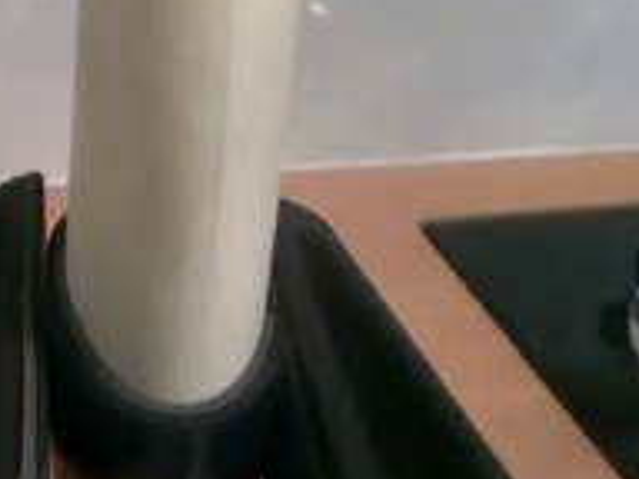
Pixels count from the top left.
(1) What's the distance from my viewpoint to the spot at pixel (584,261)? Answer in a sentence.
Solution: The depth is 81.2 centimeters.
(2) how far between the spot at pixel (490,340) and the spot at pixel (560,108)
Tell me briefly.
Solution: Somewhere around 26.8 centimeters.
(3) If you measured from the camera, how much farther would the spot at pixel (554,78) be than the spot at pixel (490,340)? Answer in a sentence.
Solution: It's 17.0 centimeters deeper.
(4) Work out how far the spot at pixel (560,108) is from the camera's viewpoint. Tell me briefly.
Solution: 90.9 centimeters from the camera.
